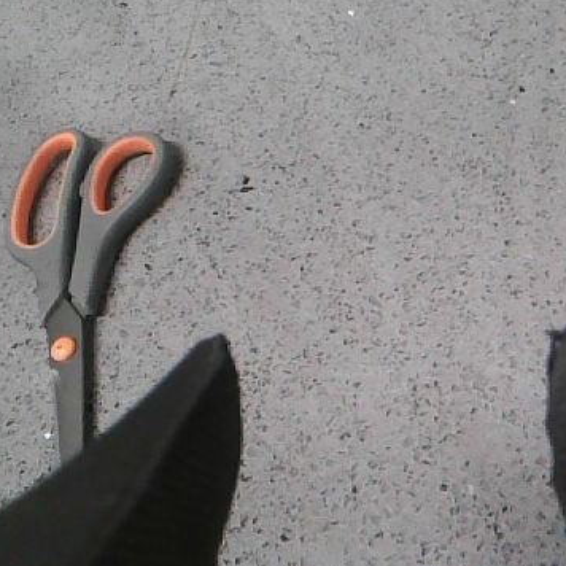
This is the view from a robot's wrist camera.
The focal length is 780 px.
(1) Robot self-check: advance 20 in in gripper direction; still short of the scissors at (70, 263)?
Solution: No
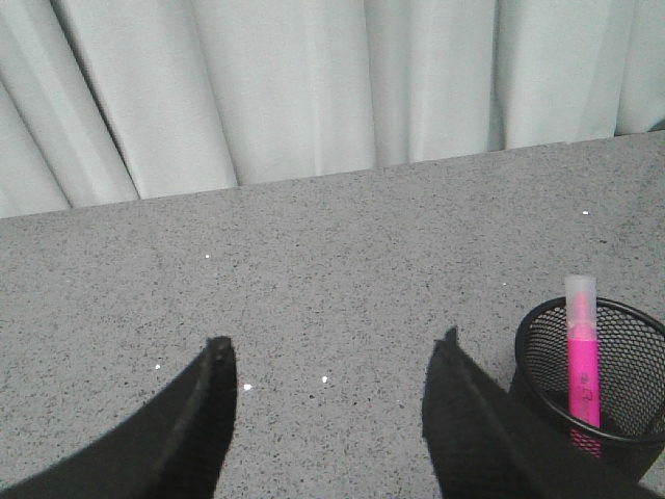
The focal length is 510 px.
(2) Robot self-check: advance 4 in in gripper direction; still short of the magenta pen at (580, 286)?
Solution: Yes
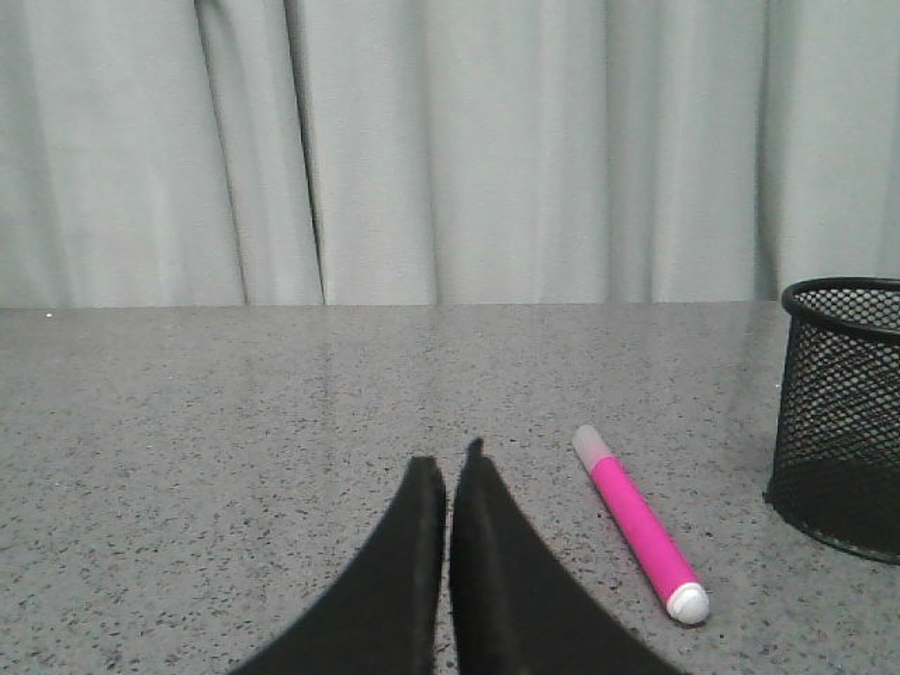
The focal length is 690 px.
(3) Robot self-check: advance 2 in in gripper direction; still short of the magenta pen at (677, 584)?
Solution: Yes
